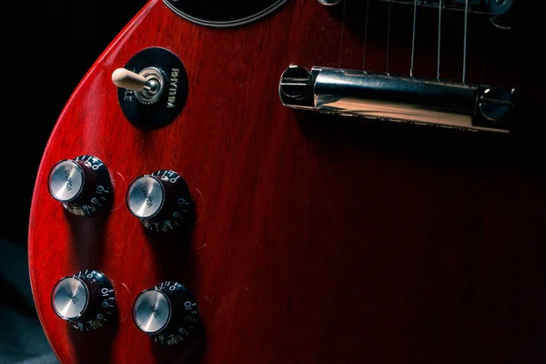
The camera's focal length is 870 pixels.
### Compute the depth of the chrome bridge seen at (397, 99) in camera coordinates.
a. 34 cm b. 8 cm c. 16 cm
a

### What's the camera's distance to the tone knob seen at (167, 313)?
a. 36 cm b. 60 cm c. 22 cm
a

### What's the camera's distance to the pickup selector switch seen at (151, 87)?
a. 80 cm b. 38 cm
b

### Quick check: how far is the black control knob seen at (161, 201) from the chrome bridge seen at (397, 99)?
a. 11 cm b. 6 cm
a

